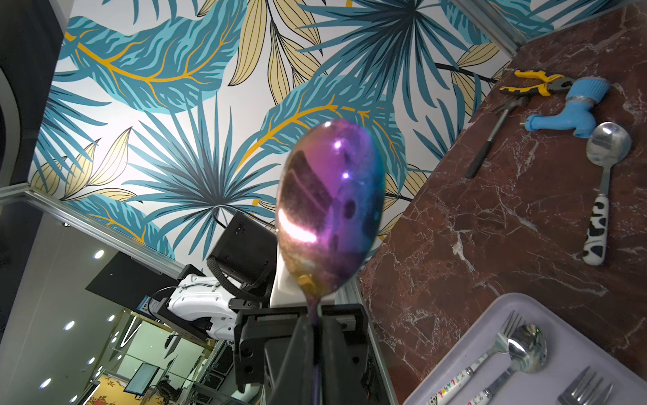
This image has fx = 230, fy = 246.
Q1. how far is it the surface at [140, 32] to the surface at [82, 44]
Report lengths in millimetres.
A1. 141

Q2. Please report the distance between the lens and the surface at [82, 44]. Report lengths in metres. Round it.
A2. 0.54

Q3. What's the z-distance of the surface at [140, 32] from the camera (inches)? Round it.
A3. 21

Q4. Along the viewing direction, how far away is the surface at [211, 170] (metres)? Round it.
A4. 0.65

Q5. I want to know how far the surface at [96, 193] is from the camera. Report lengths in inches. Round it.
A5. 25

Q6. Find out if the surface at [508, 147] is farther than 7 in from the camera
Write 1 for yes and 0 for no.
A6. 1

